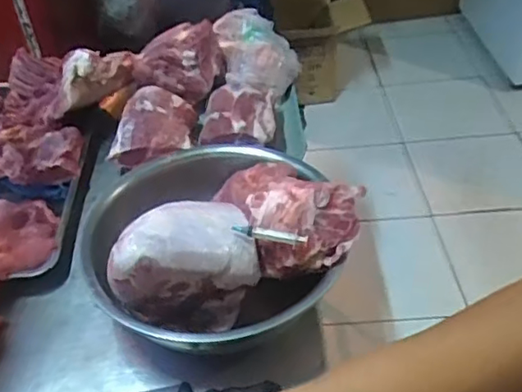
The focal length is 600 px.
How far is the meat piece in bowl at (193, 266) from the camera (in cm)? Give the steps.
Opposite edges: (105, 269), (260, 269)
Physical size ≈ 20.8 cm
Size in the image = 260 − 105 = 155 px
Depth = focal length × physical size ÷ size in the image = 600 × 20.8 ÷ 155 = 80.5 cm
